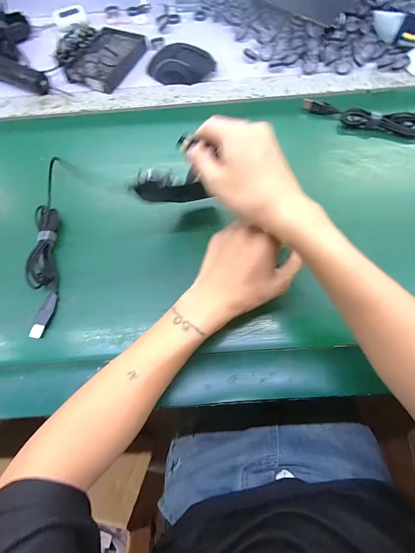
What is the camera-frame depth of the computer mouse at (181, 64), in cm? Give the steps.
Edge pixels: (148, 64), (216, 64)
Actual size across the view ≈ 11.5 cm
Apparent size = 216 - 148 = 68 px
Focal length ≈ 300 px
Depth = focal length × actual size / apparent size = 300 × 11.5 / 68 = 50.7 cm
